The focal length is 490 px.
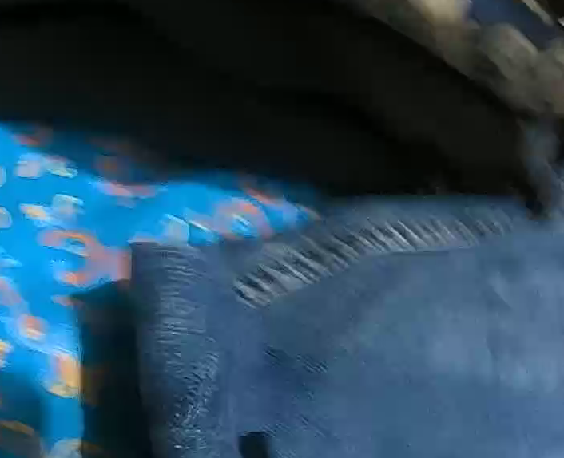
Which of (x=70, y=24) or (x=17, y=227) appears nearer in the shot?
(x=70, y=24)

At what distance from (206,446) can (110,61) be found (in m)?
0.086

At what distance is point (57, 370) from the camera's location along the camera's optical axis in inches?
4.06

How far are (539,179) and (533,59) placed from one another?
64 millimetres

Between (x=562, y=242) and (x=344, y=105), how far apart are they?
3.73 inches

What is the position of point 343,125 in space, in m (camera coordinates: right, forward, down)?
(0.017, 0.130, -0.028)

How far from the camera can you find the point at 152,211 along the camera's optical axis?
14.2 cm

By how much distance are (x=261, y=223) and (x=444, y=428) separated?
8.5 centimetres

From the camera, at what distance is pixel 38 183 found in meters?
0.121

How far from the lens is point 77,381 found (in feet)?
0.345

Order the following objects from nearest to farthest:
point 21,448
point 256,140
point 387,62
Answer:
point 21,448
point 387,62
point 256,140

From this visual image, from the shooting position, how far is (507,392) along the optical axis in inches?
5.72

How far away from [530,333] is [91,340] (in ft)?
0.472

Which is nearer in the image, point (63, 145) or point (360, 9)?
point (360, 9)

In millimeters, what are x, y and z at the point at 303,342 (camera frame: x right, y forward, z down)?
(6, 126, 30)

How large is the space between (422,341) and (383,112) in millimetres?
65

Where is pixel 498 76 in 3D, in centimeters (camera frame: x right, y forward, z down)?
(5.5, 11.3, -4.1)

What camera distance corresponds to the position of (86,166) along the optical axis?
0.133 metres

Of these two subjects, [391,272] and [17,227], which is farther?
[391,272]

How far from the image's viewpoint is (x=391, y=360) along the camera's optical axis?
0.131 meters

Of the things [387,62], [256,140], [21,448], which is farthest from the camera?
[256,140]

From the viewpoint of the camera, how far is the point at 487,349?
0.481 feet

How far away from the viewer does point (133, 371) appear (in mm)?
115
